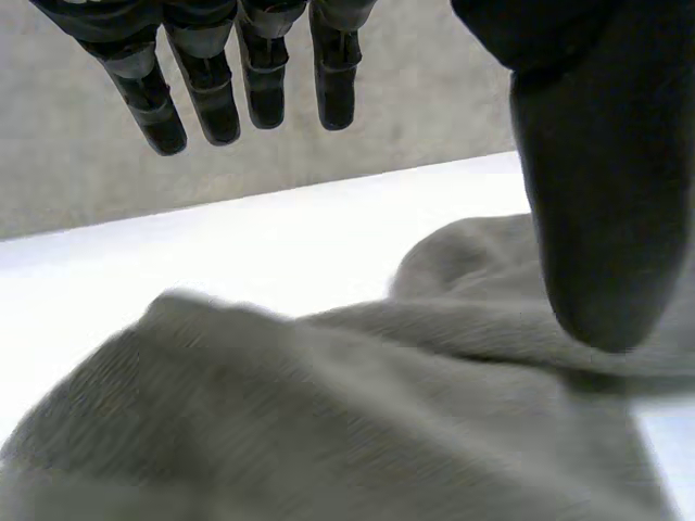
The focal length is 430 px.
* **the surface at (109, 175) z distance from camera:** 23.4 inches
* **the surface at (37, 202) observed depth:** 22.3 inches
* **distance from camera to the surface at (386, 116):** 30.3 inches
* **the surface at (122, 118) z-depth:** 22.8 inches
* **the surface at (23, 255) z-depth:** 20.3 inches
